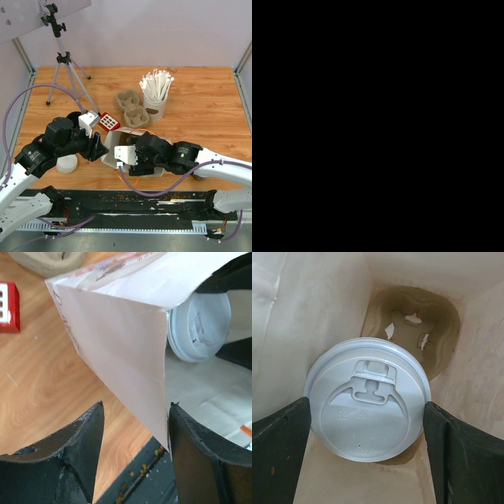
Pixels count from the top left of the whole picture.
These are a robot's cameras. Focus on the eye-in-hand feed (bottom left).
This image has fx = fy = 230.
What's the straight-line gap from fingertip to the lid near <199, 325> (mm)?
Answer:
approximately 128 mm
